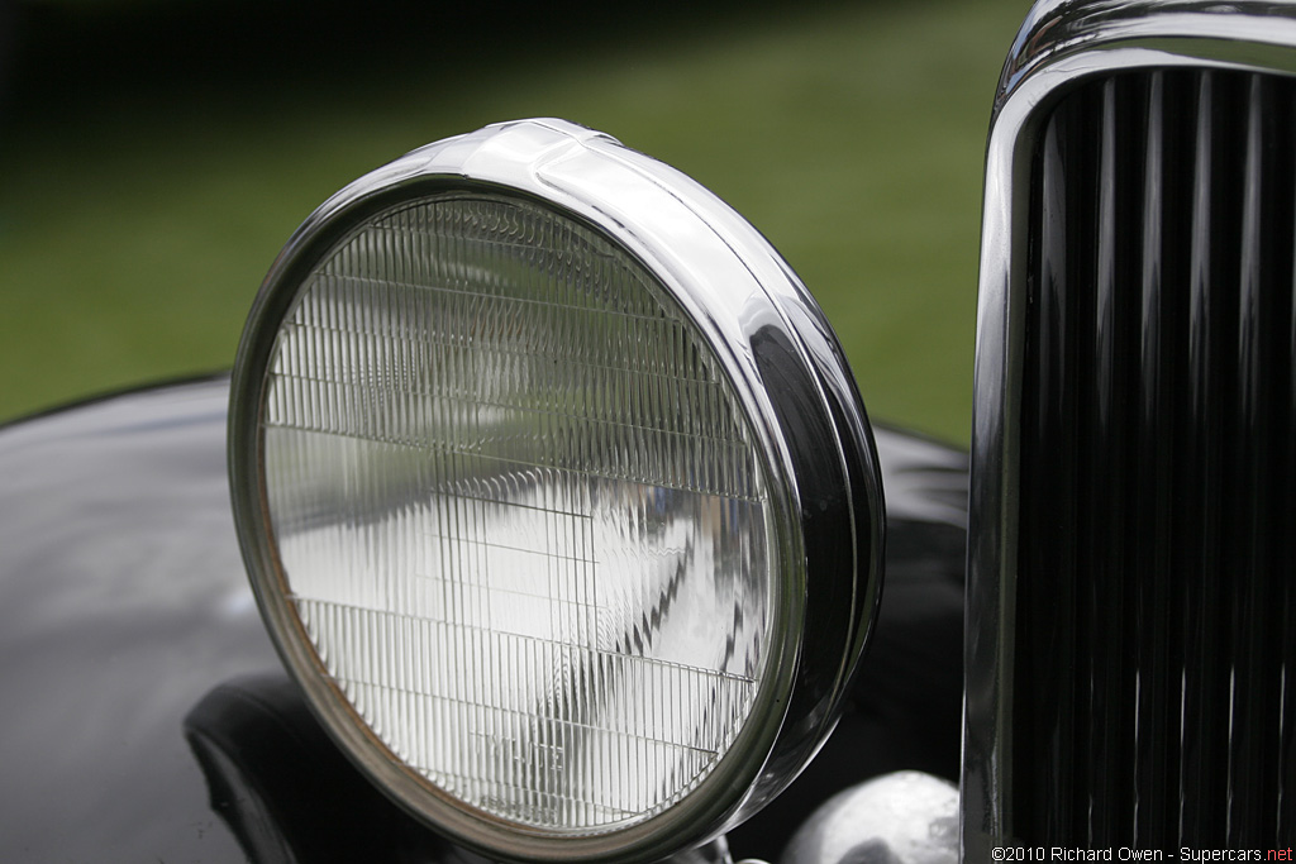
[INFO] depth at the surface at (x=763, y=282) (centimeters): 71.2
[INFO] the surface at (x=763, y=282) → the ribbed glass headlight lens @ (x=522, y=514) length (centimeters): 12.1
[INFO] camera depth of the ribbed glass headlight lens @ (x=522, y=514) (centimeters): 76.0
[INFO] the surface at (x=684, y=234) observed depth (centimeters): 71.2
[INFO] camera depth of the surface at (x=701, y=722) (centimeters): 73.8
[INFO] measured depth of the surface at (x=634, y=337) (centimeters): 72.1
